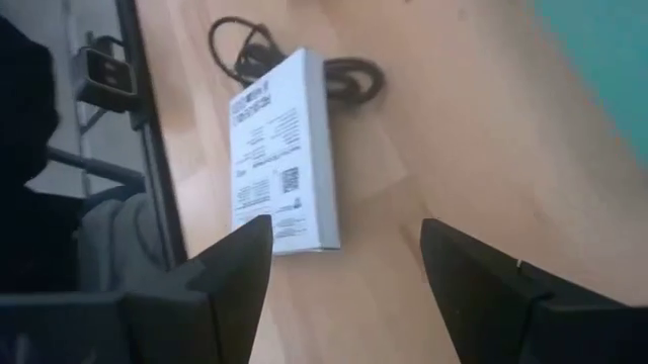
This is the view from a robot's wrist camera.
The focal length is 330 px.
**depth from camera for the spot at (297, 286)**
Roughly 20.5 cm

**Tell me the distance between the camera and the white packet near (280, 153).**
Roughly 19.4 cm

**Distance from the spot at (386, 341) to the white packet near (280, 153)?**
Roughly 11.8 cm

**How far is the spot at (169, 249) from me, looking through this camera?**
Roughly 26.6 cm

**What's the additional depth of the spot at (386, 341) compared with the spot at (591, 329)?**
Roughly 12.4 cm

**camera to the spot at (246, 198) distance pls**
Roughly 21.0 cm

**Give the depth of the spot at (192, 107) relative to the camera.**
Roughly 28.8 cm

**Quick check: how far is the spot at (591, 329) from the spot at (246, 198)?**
Roughly 18.5 cm

